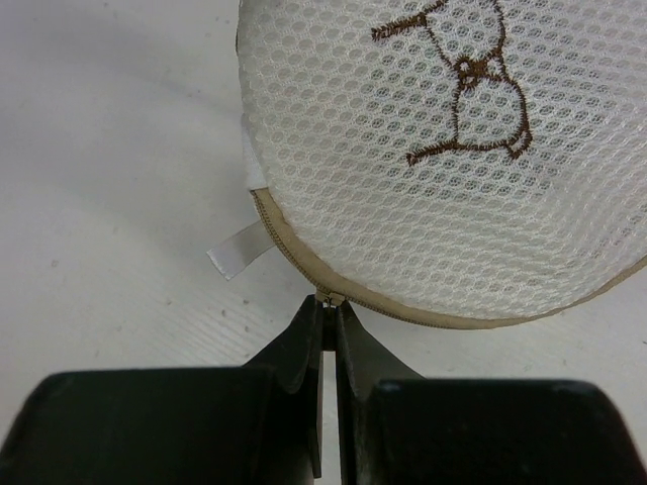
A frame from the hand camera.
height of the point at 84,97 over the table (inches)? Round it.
Its height is 0 inches.

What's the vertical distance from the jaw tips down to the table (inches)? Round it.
I'd estimate 4 inches.

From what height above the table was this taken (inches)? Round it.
The camera is at 9 inches.

